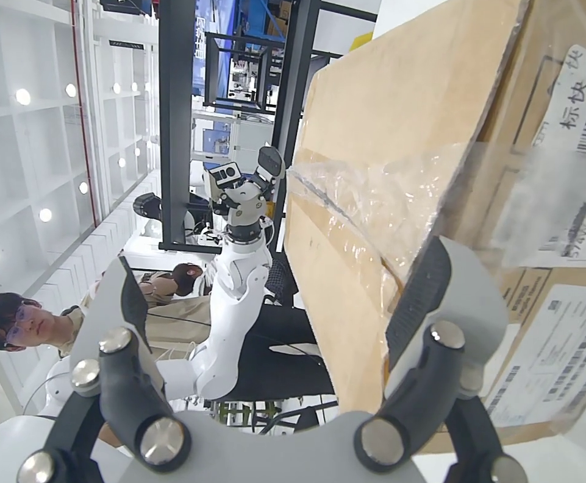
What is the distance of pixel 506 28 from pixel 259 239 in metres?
0.467

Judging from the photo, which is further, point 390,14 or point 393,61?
point 390,14

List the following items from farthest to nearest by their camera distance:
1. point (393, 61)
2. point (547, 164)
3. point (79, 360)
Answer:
point (393, 61) > point (547, 164) > point (79, 360)

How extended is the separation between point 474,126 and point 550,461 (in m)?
0.271

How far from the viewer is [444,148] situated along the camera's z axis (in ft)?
0.378

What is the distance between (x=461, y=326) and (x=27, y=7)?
18.401ft

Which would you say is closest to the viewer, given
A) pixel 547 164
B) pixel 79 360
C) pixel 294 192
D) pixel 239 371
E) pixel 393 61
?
pixel 79 360

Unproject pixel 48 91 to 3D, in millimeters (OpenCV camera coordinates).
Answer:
(-3602, -2179, 3952)

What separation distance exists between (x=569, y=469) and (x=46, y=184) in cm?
559.1

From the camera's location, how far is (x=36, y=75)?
3.718 meters

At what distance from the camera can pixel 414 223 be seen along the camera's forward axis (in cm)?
12.8

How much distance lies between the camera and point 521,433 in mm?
192

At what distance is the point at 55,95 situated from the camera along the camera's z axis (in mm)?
4087

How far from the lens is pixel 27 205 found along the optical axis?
3.789m

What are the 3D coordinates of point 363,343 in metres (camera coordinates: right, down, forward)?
(0.039, 0.061, 0.175)

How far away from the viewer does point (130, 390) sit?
67 millimetres

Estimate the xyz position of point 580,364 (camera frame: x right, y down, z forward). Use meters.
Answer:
(0.171, 0.074, 0.172)

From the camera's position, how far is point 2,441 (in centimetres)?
38.7

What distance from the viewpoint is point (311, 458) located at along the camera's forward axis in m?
0.057

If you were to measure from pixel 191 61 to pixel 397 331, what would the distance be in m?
1.009

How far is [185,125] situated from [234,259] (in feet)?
1.863

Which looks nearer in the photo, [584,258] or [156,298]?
[584,258]

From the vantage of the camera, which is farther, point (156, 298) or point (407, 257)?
point (156, 298)
